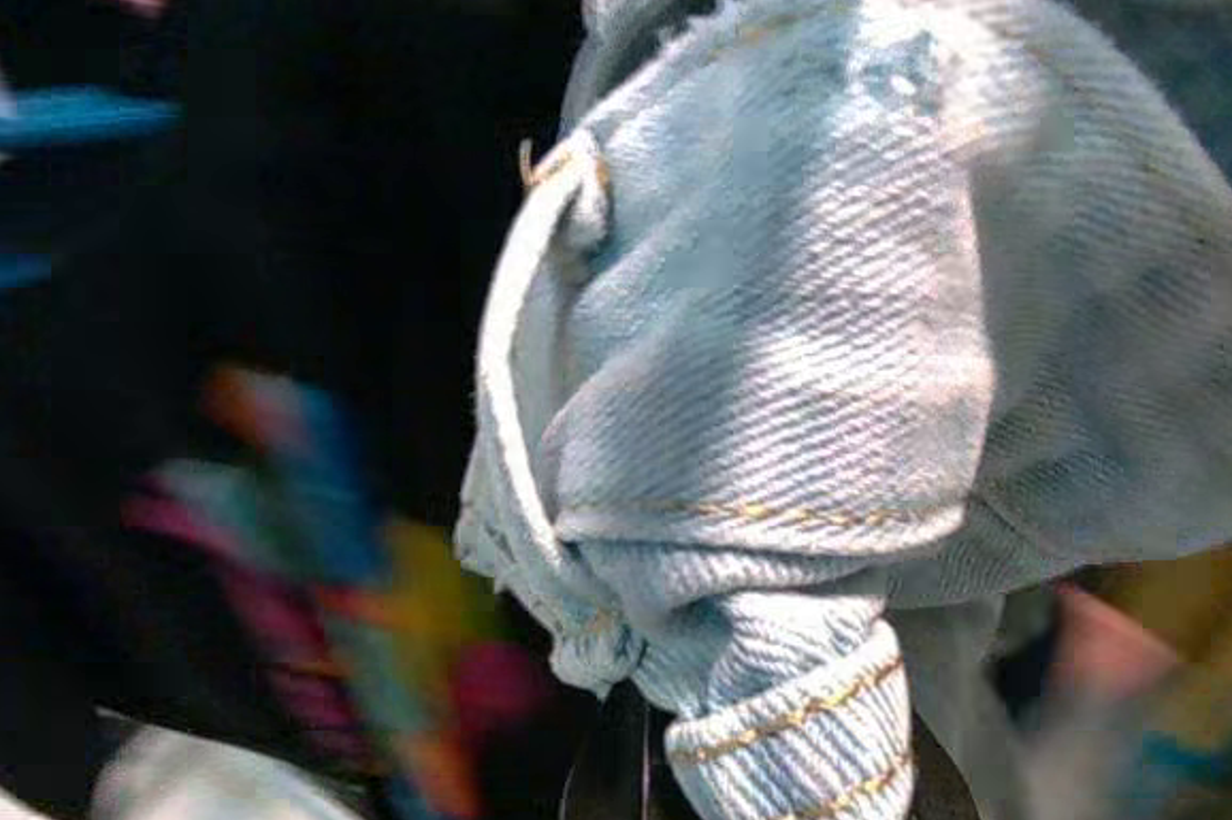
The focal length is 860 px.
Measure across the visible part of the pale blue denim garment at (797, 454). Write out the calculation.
Real size ~ 6.6 cm
Edges: (551, 636), (1206, 153)
Size in pixels = sqrt((1206 - 551)**2 + (636 - 153)**2) = 814 px
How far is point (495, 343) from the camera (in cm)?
7.4
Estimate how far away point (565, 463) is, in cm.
7.1
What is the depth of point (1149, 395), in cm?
7.8
